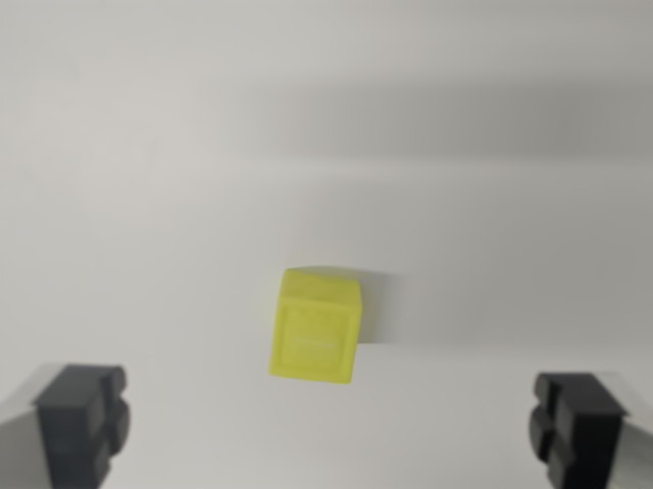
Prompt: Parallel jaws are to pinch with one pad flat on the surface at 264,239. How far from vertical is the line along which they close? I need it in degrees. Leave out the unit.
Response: 0

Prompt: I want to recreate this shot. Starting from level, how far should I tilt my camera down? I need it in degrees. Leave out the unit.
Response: 75

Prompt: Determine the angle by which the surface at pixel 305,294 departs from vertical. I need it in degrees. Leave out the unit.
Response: 3

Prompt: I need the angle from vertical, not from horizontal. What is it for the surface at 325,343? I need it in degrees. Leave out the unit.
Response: 89

